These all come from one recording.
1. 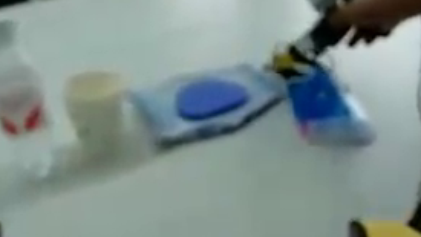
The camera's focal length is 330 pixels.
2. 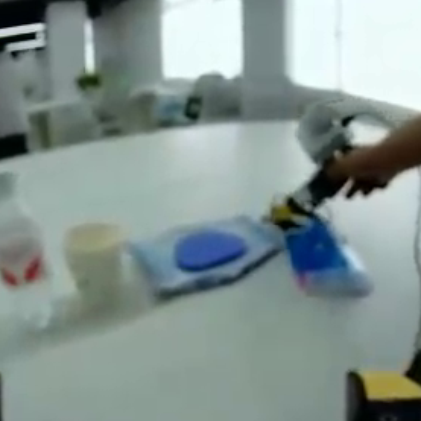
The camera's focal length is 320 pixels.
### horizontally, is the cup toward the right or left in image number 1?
left

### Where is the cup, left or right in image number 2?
left

